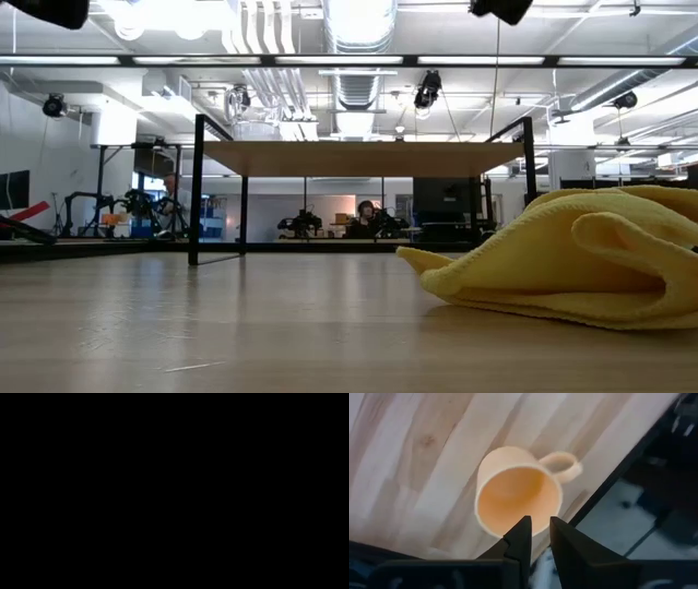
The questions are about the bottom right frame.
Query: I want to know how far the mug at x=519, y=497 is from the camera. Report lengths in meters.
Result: 0.255 meters
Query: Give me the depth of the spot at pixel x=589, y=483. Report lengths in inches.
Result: 11.3 inches
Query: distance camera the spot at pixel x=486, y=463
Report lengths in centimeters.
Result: 19.8 centimeters
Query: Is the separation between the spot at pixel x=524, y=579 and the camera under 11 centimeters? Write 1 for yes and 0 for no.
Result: 1
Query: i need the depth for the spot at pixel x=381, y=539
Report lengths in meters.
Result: 0.252 meters
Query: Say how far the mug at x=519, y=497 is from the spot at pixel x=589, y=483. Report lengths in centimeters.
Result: 12.1 centimeters
